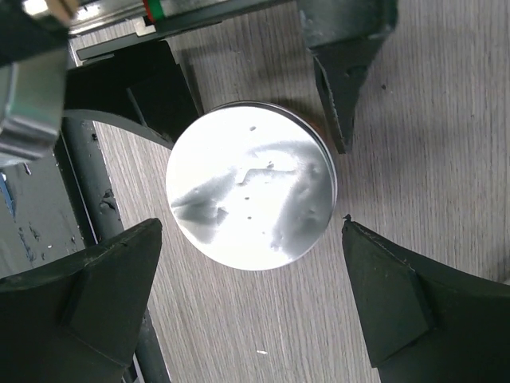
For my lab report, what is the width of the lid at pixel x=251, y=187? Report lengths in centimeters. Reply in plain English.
A gripper closing on the lid at pixel x=251, y=187 needs an opening of about 8.0 cm.
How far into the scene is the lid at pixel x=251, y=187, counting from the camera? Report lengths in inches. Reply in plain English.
The camera sees the lid at pixel x=251, y=187 at a depth of 5.8 in.
